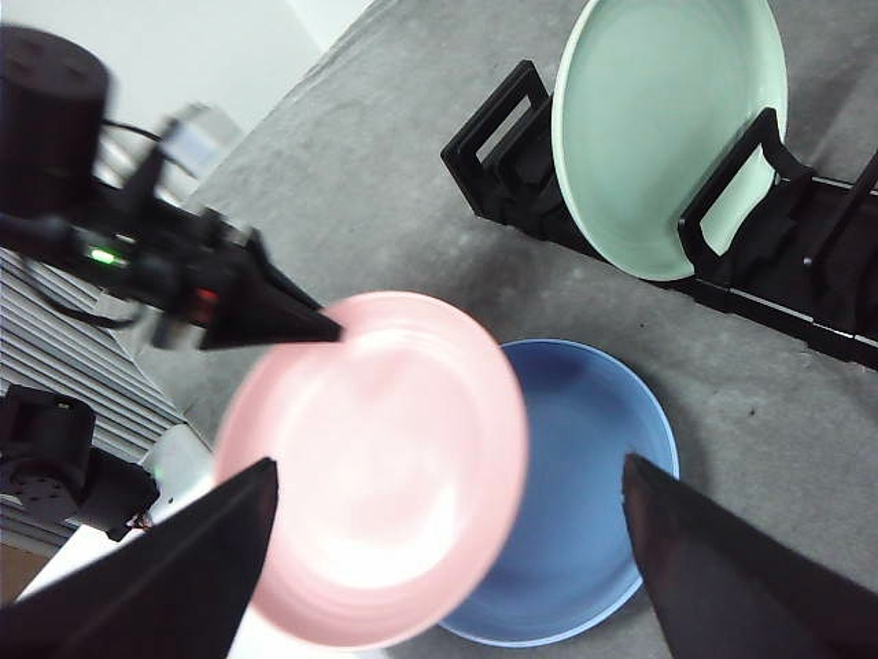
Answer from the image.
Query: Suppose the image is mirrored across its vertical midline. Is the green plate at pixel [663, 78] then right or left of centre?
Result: Left
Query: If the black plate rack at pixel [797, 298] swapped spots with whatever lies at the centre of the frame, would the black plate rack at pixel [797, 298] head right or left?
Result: Left
